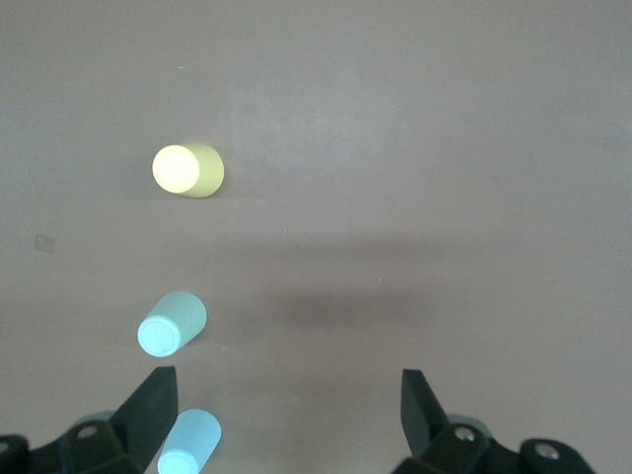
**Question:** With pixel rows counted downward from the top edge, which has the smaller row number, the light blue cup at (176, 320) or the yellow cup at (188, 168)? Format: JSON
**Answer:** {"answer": "the yellow cup"}

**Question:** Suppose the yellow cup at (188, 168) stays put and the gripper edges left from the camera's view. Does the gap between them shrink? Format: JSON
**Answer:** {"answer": "yes"}

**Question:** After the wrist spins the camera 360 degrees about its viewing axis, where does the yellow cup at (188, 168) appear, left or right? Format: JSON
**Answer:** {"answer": "left"}

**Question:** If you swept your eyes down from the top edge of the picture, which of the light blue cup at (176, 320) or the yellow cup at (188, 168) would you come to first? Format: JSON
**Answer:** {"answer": "the yellow cup"}

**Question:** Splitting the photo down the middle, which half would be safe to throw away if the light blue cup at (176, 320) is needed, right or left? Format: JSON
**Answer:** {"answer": "right"}

